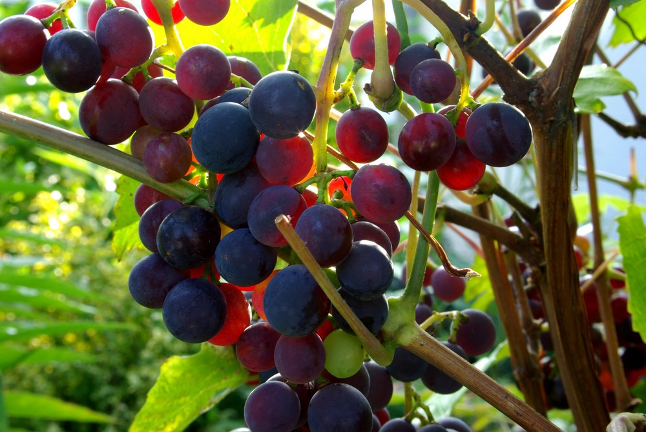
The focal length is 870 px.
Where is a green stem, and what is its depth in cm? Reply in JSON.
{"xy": [333, 294], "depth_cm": 20.0}
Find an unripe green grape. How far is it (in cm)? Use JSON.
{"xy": [343, 354], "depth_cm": 22.2}
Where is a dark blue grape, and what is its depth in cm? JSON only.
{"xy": [225, 138], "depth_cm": 21.0}
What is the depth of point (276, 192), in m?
0.207
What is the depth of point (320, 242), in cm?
19.8
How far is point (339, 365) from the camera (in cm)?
22.3
